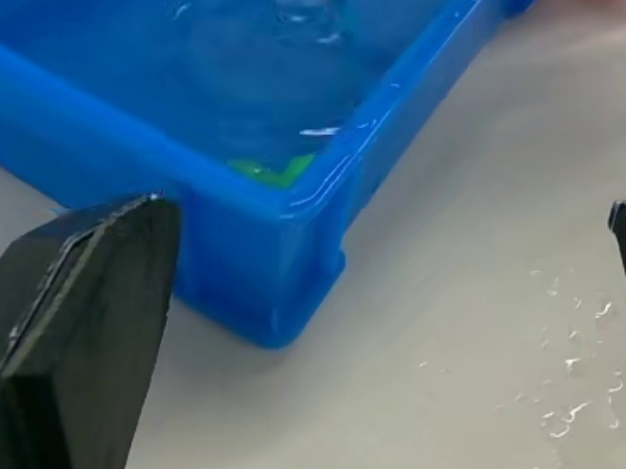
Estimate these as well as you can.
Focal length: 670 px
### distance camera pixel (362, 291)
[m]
0.251m from the camera.

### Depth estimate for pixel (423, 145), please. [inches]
That's 11.7in.

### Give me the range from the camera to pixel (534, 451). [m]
Roughly 0.224m.

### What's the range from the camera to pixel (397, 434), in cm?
It's roughly 22.3cm from the lens.

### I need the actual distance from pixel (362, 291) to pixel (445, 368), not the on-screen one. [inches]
Somewhere around 1.6in.

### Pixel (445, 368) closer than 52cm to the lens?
yes

